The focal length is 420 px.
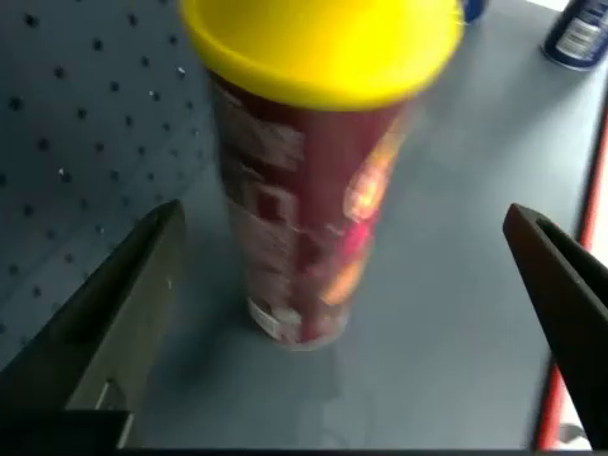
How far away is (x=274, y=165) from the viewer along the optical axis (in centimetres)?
12.7

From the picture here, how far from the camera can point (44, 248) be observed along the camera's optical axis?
238mm

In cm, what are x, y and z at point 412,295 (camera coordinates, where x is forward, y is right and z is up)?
(28.8, 7.6, -4.8)

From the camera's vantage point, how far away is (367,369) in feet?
0.852

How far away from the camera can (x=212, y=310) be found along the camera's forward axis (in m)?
0.281

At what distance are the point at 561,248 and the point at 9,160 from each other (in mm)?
229

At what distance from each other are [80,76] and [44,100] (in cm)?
2.2

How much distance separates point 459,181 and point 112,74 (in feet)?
0.874

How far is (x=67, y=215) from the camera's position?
0.799 feet

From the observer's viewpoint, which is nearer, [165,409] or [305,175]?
[305,175]

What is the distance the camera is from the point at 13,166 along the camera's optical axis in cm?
20.2

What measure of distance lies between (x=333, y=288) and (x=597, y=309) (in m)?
0.122

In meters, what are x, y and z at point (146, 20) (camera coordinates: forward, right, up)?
(0.238, -0.089, 0.117)

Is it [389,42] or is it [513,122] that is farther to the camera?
[513,122]

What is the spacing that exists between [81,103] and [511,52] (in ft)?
1.434

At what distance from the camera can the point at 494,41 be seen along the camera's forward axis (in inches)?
18.36

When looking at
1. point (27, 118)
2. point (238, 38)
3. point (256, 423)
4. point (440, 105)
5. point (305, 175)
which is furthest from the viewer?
point (440, 105)

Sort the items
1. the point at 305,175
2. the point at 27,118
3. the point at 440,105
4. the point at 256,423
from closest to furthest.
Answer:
the point at 305,175 → the point at 27,118 → the point at 256,423 → the point at 440,105

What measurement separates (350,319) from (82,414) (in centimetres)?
22.7

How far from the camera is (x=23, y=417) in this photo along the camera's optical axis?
0.205ft

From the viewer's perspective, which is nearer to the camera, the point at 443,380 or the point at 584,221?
the point at 443,380

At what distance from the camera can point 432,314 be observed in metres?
0.280

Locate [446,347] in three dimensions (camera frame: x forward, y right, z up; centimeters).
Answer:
(26.7, 9.3, -7.9)
